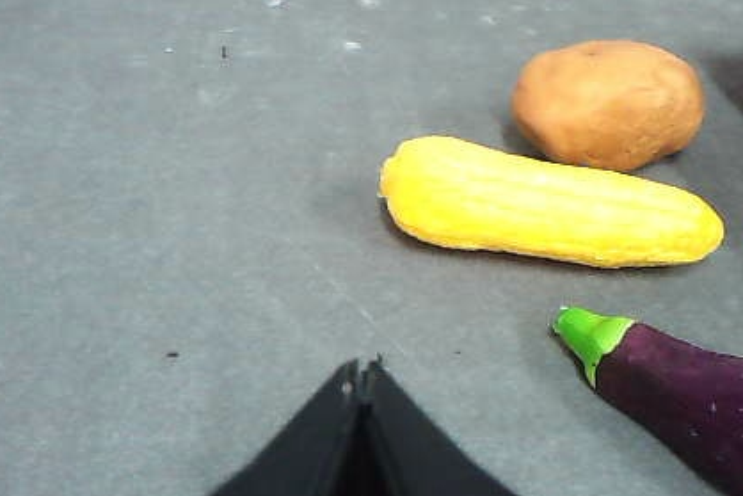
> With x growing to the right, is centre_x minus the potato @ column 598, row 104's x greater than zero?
No.
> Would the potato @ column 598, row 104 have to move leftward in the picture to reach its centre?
Yes.
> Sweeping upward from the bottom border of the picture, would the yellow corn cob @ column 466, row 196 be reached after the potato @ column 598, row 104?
No.
